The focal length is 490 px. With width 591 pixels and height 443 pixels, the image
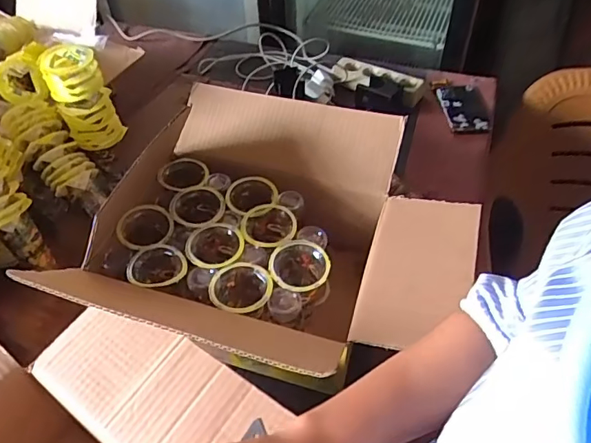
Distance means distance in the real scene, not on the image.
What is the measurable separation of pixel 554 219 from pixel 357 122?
30.51 inches

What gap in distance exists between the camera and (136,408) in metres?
0.474

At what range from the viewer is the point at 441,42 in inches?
53.98

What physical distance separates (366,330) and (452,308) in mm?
95

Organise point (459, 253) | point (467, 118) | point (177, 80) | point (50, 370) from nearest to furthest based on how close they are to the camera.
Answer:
point (50, 370)
point (459, 253)
point (467, 118)
point (177, 80)

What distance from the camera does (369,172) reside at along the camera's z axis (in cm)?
69.2

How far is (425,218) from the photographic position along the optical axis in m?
0.639

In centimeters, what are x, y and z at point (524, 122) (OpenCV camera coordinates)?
(52.8, -23.0, 114.9)

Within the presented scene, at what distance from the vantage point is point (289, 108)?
735 millimetres

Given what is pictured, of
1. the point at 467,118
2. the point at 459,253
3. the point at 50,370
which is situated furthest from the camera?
the point at 467,118

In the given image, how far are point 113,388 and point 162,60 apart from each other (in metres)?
1.043

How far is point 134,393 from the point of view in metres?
0.484

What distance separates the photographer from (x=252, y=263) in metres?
0.615

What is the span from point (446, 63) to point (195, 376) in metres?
1.206

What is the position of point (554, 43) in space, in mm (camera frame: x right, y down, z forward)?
(779, -535, 1493)

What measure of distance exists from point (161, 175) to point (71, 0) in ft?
1.845

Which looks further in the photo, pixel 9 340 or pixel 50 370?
pixel 9 340

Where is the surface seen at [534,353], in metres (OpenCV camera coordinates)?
(0.124, 0.068, 0.261)

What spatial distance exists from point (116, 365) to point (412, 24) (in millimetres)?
1319

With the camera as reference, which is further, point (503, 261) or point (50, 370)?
point (503, 261)

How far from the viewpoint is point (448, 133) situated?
100.4cm

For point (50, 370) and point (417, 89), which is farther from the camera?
point (417, 89)

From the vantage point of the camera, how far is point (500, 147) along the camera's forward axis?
114.3 cm
